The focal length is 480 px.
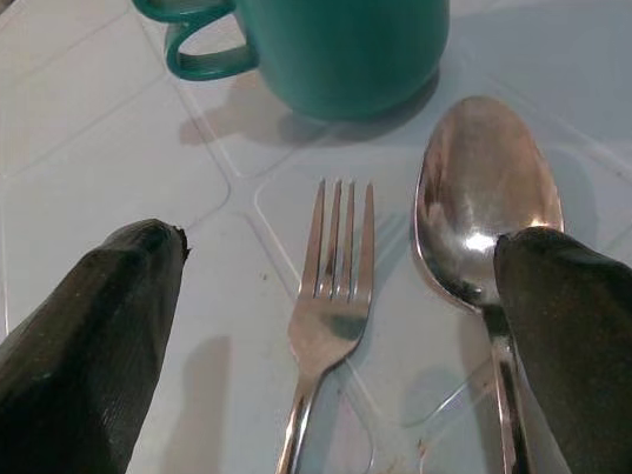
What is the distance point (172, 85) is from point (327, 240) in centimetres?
13.0

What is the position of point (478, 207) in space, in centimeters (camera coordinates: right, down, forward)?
(4.3, -0.8, 12.8)

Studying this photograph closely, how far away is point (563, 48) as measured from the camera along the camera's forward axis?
18.0 cm

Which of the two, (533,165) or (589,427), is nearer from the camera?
(589,427)

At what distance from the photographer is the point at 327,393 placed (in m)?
0.130

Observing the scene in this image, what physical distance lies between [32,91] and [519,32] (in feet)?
0.839

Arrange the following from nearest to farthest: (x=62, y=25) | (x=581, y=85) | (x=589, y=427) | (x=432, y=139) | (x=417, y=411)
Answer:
(x=589, y=427) < (x=417, y=411) < (x=432, y=139) < (x=581, y=85) < (x=62, y=25)

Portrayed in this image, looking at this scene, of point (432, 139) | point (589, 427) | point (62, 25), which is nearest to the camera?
point (589, 427)

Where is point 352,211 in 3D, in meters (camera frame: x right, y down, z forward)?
(0.011, -0.009, 0.156)

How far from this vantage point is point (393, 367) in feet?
0.428

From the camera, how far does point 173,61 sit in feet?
0.525

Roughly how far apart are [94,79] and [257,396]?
20.4 centimetres

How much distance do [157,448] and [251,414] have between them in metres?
0.029

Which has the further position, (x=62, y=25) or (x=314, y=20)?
(x=62, y=25)

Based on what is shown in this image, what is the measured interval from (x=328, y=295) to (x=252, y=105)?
103 millimetres

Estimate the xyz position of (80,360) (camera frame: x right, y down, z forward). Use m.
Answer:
(-0.030, 0.016, 0.059)

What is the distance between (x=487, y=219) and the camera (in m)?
0.126

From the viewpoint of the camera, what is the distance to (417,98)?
180mm

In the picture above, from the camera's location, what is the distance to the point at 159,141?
20.7 cm

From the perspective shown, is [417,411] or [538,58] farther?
[538,58]

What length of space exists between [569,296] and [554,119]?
0.107 metres

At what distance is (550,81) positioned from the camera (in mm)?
172

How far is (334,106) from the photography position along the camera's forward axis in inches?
6.14
